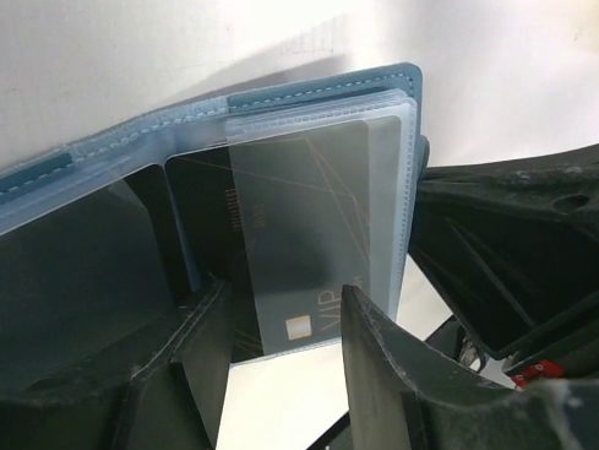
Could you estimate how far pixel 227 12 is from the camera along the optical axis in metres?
0.126

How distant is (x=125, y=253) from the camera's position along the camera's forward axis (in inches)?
4.88

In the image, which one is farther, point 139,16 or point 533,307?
point 533,307

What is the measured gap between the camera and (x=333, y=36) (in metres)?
0.159

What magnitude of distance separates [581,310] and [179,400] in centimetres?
12.3

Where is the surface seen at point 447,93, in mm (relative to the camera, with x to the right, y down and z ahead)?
(71, -63, 232)

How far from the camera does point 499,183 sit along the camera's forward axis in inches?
6.61

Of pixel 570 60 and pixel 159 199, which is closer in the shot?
pixel 159 199

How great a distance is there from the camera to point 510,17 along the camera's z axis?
0.253m

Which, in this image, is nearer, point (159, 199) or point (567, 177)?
point (159, 199)

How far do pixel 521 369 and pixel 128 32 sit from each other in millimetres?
160

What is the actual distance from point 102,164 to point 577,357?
5.83 inches

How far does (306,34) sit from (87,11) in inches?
2.73

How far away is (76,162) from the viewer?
0.109 meters

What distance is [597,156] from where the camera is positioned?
0.163m

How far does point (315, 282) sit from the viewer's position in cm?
16.2

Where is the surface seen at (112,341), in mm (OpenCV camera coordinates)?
(-53, 33, 132)

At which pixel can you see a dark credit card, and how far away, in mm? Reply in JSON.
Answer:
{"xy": [282, 221], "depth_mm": 144}
